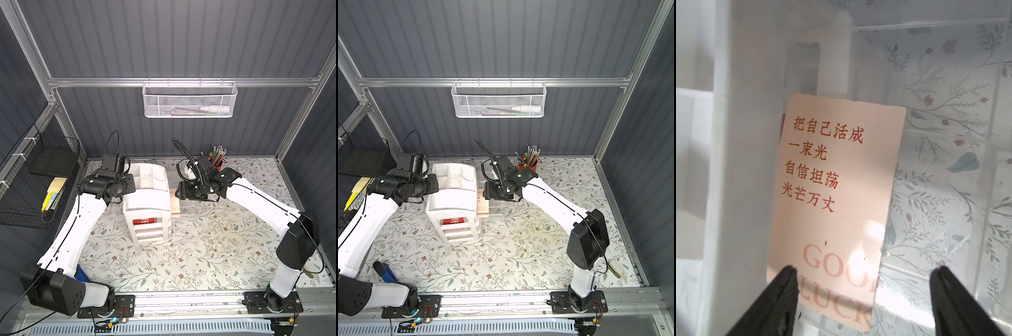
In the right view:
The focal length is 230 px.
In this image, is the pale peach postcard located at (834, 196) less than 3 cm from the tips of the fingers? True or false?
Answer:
false
